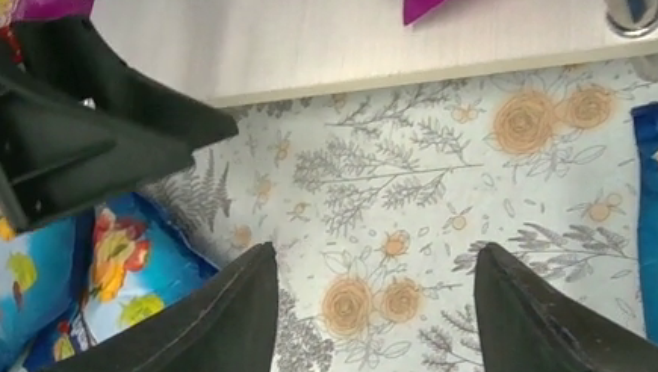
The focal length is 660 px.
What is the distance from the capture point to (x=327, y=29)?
446 millimetres

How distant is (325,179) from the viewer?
0.495m

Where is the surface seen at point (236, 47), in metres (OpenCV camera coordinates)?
(-0.068, -0.103, 0.493)

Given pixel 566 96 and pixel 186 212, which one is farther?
pixel 186 212

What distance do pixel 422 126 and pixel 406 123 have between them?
14 mm

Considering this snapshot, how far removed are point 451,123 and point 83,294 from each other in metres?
0.344

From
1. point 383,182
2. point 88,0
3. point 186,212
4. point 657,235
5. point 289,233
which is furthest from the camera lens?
point 88,0

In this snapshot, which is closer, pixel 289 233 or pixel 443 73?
pixel 443 73

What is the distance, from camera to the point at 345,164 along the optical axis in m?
0.488

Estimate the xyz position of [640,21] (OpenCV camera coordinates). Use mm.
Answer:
(157, -83, 316)

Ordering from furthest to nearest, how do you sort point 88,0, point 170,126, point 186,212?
point 88,0, point 186,212, point 170,126

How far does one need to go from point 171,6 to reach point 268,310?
471 mm

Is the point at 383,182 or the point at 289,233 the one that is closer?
the point at 383,182

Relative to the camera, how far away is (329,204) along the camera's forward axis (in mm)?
487

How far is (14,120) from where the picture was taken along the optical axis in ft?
0.990

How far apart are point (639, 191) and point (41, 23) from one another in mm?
353

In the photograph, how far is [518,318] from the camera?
9.7 centimetres

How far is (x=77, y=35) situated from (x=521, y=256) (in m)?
0.293

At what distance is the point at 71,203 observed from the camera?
1.027ft

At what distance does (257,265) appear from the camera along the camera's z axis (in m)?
0.128

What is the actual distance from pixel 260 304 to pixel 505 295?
46 mm

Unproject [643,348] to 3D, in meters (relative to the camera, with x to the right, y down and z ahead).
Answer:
(0.041, 0.021, 0.083)

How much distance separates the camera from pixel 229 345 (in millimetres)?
99
